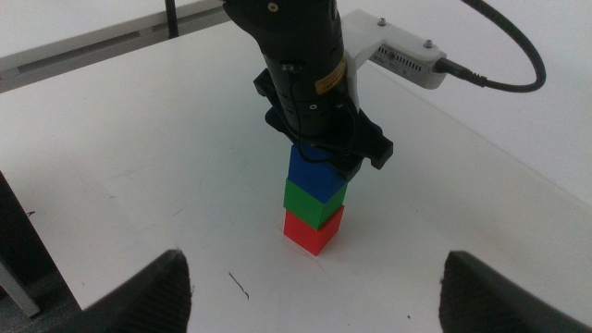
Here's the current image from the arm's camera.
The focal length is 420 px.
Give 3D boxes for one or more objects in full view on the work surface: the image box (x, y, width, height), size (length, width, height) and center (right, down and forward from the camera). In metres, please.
- red cube: [284, 205, 60, 51]; [0.066, 0.034, 0.047]; [0.020, 0.079, 0.490] m

